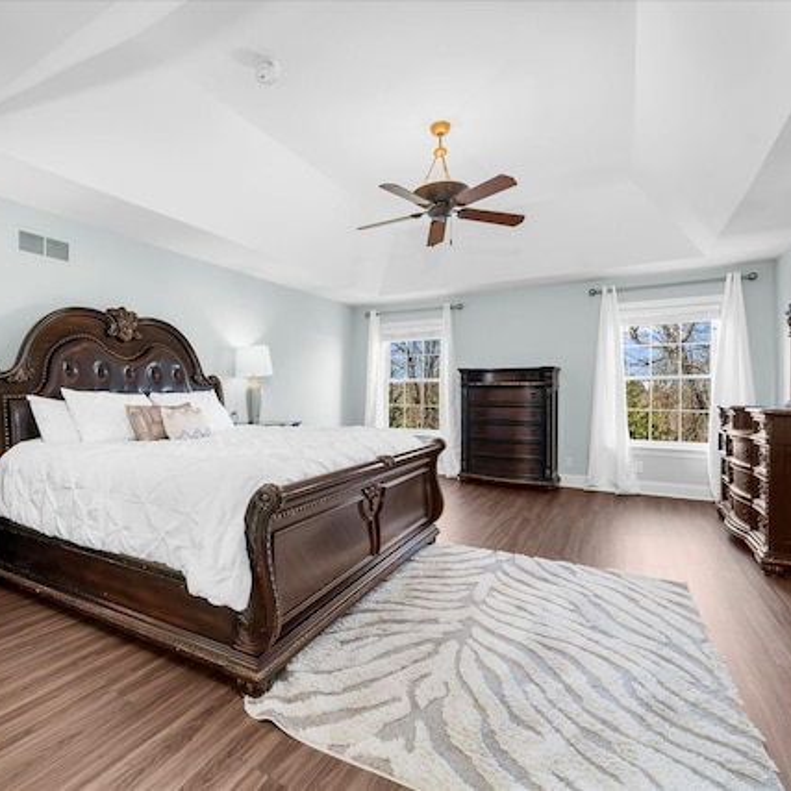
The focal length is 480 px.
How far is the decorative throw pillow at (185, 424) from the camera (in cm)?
360.2
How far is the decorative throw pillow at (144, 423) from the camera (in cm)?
349.3
